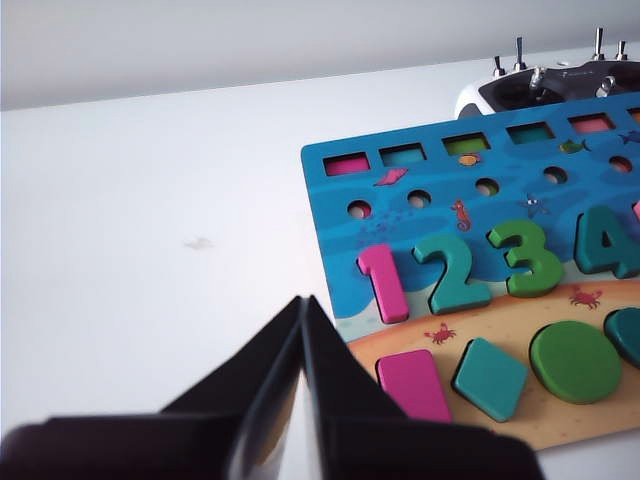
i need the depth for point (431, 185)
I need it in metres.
0.246 metres
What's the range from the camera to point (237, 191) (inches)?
13.6 inches
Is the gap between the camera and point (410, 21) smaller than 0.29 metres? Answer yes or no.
No
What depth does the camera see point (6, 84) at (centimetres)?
50.0 centimetres
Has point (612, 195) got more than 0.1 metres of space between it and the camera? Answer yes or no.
Yes
